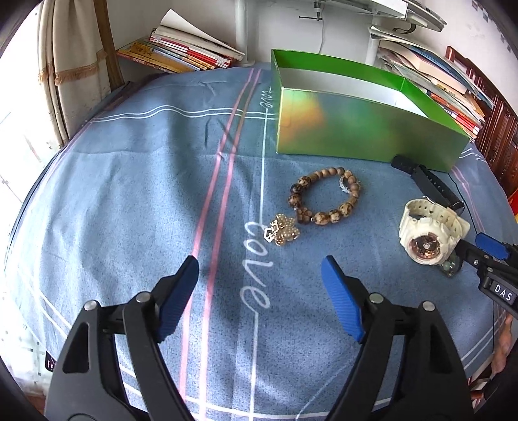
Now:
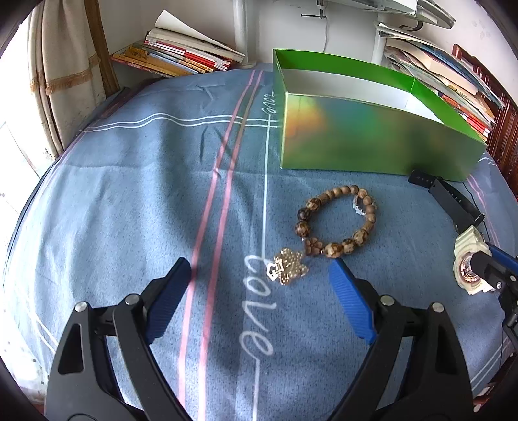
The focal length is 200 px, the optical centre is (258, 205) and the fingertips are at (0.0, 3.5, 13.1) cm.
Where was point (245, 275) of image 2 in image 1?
[245, 238]
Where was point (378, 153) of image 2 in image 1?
[366, 142]
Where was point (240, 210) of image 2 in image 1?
[241, 186]
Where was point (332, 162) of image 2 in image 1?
[322, 149]
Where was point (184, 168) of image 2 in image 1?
[191, 152]
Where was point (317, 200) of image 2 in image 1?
[307, 178]
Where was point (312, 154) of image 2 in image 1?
[304, 142]
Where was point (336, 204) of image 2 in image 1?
[324, 183]
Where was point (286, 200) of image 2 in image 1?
[280, 179]
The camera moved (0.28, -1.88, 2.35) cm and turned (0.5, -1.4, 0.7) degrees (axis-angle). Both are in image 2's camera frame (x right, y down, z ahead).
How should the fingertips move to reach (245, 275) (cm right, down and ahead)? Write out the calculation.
In image 1: (245, 238)
Lens distortion: too large to triangulate
Depth by eye ≈ 12.0 cm
Right of the camera ≈ -0.8 cm
Down from the camera ≈ 4.4 cm
Offset = (right, down, depth) − fingertips = (-0.8, 4.4, 12.0) − (0.0, 3.5, 13.1) = (-0.8, 0.9, -1.1) cm
If I closed now, would that point be between the fingertips? yes
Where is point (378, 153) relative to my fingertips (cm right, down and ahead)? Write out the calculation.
In image 1: (366, 142)
Lens distortion: too large to triangulate
Depth by eye ≈ 14.9 cm
Right of the camera ≈ 10.6 cm
Down from the camera ≈ -4.7 cm
Offset = (right, down, depth) − fingertips = (10.6, -4.7, 14.9) − (0.0, 3.5, 13.1) = (10.6, -8.2, 1.8) cm
If I closed now, would that point be between the fingertips? no
